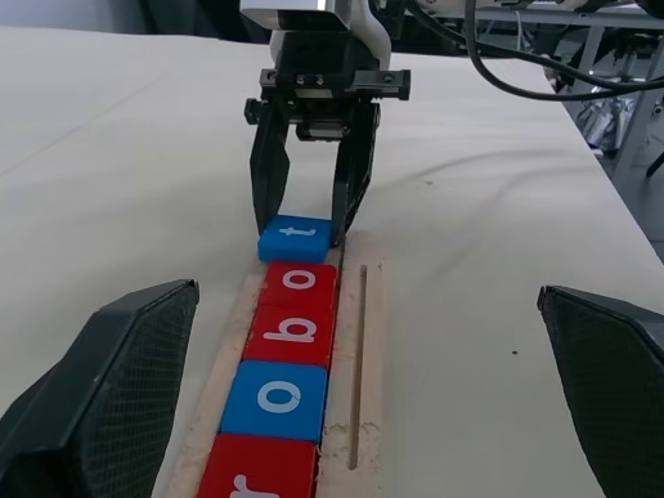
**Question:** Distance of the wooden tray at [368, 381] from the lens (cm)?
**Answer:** 18.4

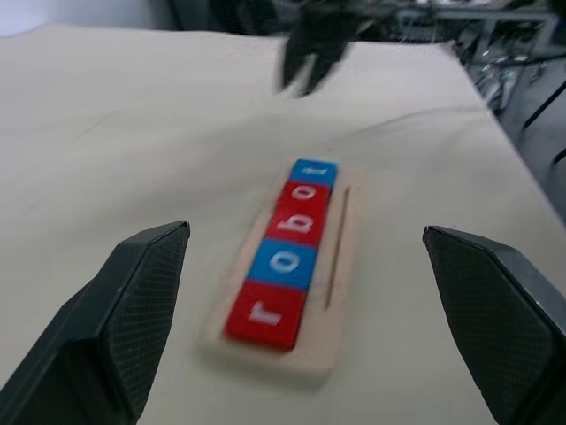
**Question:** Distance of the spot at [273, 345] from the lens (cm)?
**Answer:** 15.5

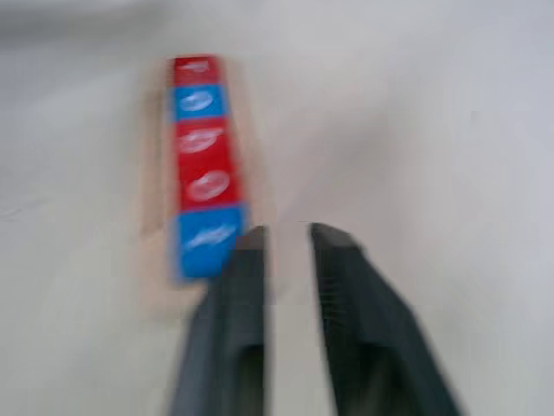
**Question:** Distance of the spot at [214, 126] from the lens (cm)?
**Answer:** 19.1

